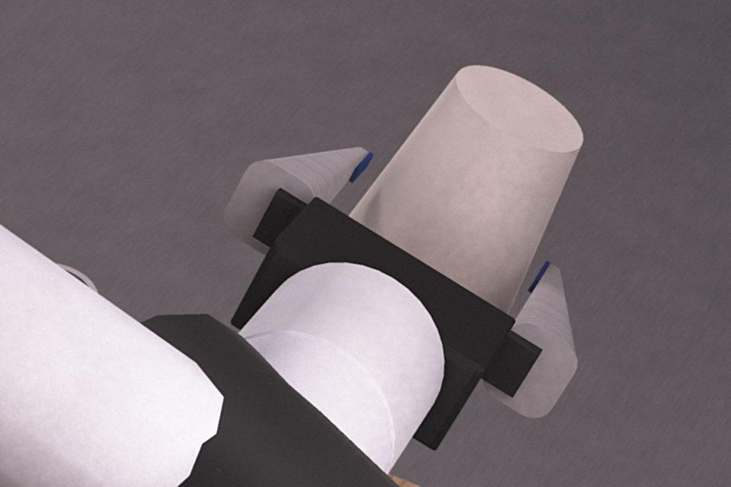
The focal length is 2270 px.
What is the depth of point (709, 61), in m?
3.08
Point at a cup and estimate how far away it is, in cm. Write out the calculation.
Pixel: (477, 182)
Edge pixels: (412, 132), (550, 217)
Span in pixels = √((550 - 412)² + (217 - 132)²) = 162 px
Actual span ≈ 7.1 cm
Depth = focal length · actual span / span in pixels = 2270 · 7.1 / 162 = 99.5 cm
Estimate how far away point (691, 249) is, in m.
2.76
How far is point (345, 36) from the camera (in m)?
3.11
